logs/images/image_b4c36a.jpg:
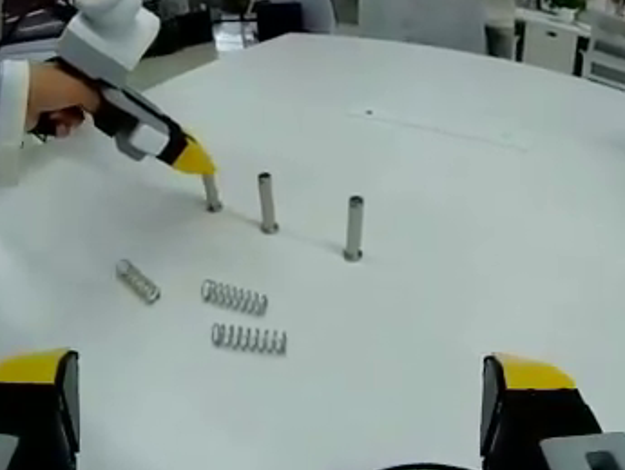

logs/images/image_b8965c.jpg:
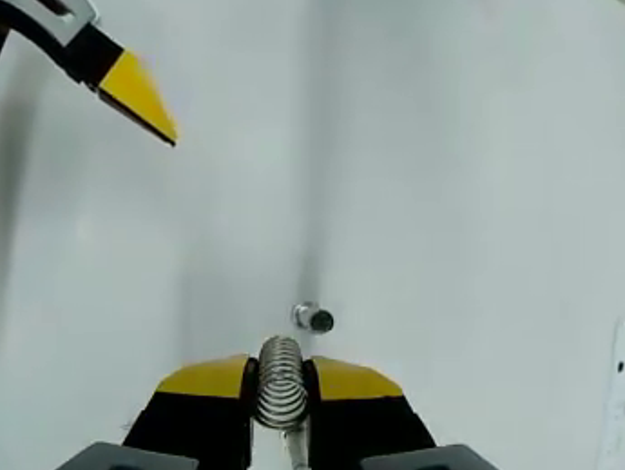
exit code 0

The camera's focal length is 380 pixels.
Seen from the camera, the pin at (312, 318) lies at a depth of 174 mm.
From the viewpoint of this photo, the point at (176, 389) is 85 mm away.
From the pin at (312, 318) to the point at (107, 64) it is 144 mm.
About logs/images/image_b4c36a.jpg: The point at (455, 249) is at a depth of 332 mm.
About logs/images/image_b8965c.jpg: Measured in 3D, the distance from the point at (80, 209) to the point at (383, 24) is 269 mm.
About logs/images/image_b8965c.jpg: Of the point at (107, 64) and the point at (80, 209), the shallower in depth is the point at (107, 64).
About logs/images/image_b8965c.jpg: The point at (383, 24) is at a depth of 275 mm.
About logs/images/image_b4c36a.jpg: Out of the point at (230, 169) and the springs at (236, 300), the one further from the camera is the point at (230, 169).
